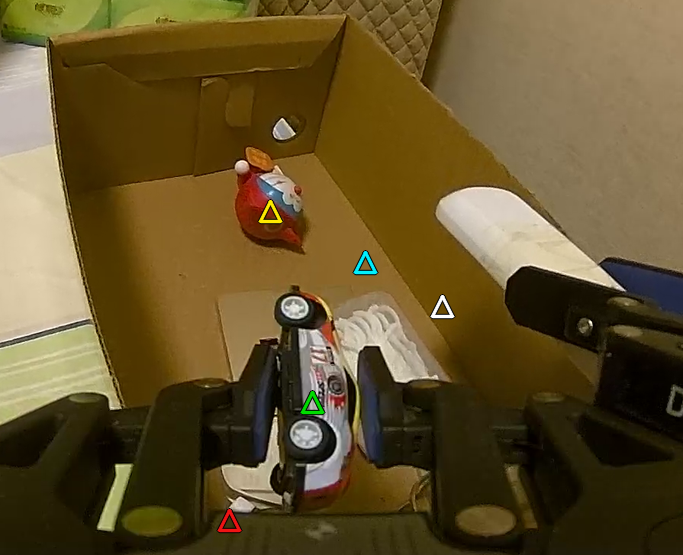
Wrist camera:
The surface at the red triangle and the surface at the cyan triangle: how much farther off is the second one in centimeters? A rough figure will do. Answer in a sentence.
Depth difference is 34 centimetres.
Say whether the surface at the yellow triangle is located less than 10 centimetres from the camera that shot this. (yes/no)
no
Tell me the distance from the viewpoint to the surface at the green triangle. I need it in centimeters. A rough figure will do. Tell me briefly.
About 13 centimetres from the camera.
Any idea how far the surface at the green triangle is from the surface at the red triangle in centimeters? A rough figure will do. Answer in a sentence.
It's about 7 centimetres.
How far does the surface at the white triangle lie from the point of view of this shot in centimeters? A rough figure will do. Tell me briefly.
Maybe 37 centimetres.
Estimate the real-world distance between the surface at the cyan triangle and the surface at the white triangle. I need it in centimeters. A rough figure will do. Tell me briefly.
Close to 7 centimetres.
